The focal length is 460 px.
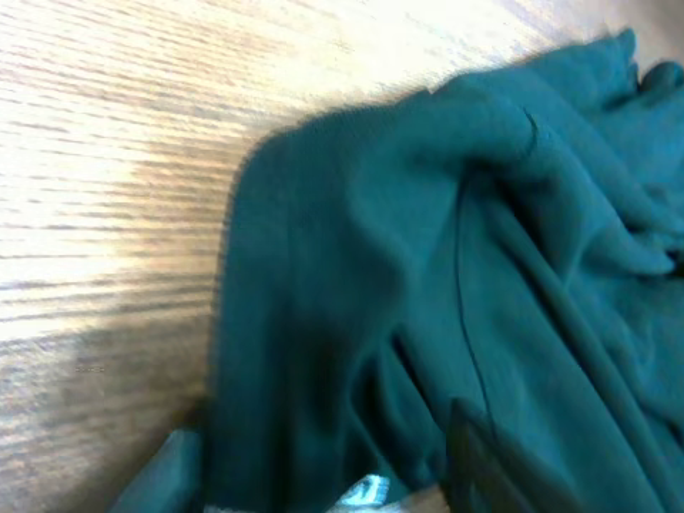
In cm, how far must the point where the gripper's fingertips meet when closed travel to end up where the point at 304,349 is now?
2.5

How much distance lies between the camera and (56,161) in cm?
9.8

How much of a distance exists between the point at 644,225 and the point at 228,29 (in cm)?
22.5

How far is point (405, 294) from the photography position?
124 mm

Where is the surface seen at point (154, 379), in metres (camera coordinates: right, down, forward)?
(-0.041, 0.027, 0.100)

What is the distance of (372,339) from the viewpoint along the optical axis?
0.393ft

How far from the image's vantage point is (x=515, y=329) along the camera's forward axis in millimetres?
162

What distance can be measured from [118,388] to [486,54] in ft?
0.72

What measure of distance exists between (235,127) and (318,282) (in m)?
0.05

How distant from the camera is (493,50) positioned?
0.24 m

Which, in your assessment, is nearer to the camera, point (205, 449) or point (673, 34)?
point (205, 449)

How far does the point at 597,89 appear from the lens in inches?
10.41

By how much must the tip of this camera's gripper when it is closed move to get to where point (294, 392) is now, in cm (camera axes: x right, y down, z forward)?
(-0.9, -0.1, 1.8)

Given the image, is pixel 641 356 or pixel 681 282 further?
pixel 681 282

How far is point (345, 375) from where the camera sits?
0.380ft

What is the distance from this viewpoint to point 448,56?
207mm

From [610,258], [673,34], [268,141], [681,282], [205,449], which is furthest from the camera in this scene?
[673,34]

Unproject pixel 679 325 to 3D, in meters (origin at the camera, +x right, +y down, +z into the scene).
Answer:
(0.161, 0.033, 0.221)

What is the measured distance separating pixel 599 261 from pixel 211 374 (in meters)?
0.17

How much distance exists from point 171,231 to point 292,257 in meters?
0.03

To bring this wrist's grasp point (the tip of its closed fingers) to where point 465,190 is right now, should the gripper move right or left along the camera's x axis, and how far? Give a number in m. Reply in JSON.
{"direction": "right", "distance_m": 0.045}

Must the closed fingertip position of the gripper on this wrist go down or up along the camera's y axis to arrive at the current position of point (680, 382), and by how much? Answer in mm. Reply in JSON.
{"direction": "down", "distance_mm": 24}

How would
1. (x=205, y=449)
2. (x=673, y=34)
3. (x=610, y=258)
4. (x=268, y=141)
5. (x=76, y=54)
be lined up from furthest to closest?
(x=673, y=34), (x=610, y=258), (x=268, y=141), (x=76, y=54), (x=205, y=449)

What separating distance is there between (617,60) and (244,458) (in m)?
0.32

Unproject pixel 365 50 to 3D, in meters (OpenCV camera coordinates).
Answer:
(0.009, -0.077, 0.172)

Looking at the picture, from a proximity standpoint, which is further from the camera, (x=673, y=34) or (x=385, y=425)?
(x=673, y=34)

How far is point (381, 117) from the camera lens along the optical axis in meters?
0.13
